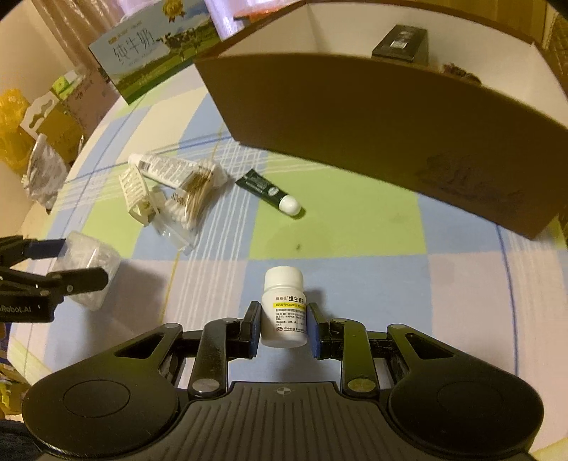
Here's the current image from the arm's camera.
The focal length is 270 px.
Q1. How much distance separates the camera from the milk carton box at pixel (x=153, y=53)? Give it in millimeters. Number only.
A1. 424

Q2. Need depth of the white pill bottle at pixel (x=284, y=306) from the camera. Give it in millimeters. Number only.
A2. 129

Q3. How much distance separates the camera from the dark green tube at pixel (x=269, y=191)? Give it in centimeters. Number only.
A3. 23.3

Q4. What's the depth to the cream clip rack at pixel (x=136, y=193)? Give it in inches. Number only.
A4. 9.5

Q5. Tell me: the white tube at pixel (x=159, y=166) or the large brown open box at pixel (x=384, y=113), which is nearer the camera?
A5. large brown open box

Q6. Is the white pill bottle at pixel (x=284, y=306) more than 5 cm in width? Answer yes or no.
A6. no

